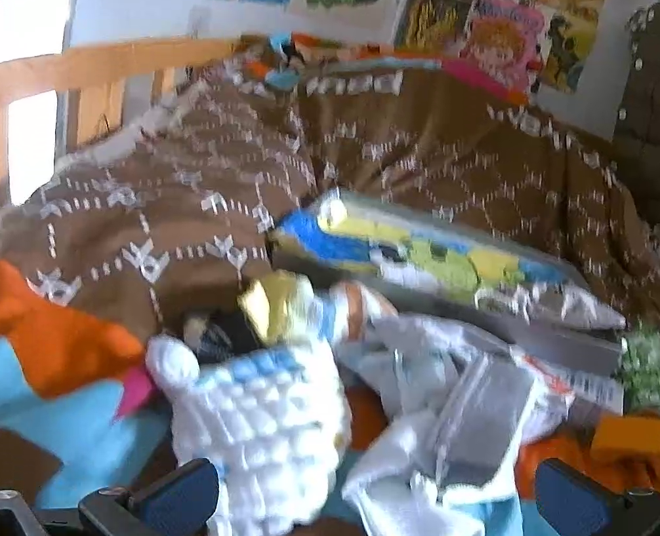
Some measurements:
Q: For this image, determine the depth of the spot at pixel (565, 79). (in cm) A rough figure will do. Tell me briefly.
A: The camera is 122 cm from the spot at pixel (565, 79).
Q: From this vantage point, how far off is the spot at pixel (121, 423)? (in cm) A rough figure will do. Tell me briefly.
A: Around 25 cm.
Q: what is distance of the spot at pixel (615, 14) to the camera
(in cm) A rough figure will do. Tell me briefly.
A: About 111 cm.
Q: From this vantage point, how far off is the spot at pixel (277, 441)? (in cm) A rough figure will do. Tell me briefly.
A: Maybe 24 cm.
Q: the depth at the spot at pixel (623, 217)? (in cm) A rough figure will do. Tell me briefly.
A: The camera is 83 cm from the spot at pixel (623, 217).
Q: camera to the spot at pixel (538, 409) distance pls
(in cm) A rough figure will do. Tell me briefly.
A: Somewhere near 33 cm.
